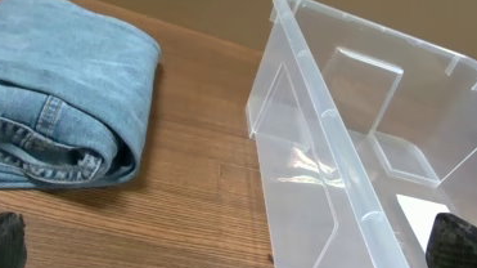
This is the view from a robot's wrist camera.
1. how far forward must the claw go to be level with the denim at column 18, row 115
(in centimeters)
17.3 cm forward.
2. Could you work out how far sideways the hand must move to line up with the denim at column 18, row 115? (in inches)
5.7 in left to line up with the denim at column 18, row 115.
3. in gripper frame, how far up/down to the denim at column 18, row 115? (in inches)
The gripper's vertical error to the denim at column 18, row 115, expressed in its own frame, is 2.7 in down.
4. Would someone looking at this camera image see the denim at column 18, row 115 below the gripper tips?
No.
